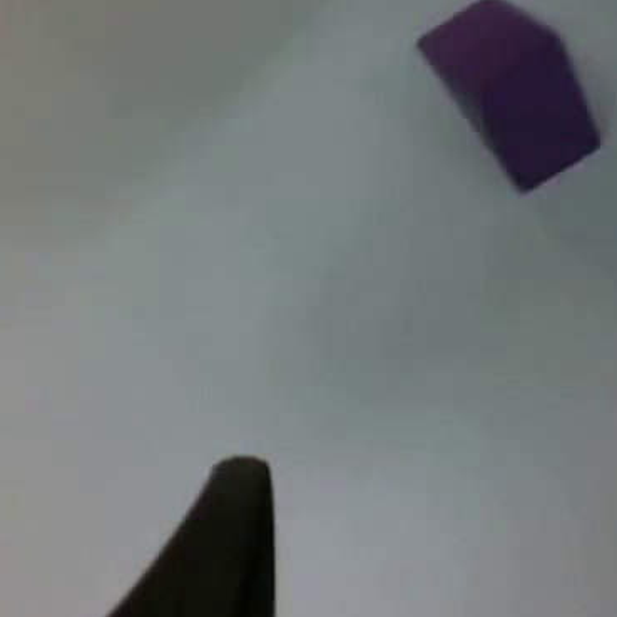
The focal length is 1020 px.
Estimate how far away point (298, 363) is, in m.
0.30
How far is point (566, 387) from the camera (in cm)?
29.7
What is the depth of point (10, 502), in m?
0.30
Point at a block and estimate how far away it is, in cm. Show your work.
Pixel: (512, 94)
Endpoints: (464, 8), (573, 164)
Apparent span = sqrt((573 - 464)^2 + (164 - 8)^2) = 190 px
True span ≈ 5.8 cm
Distance = focal length * true span / apparent span = 1020 * 5.8 / 190 = 31.1 cm
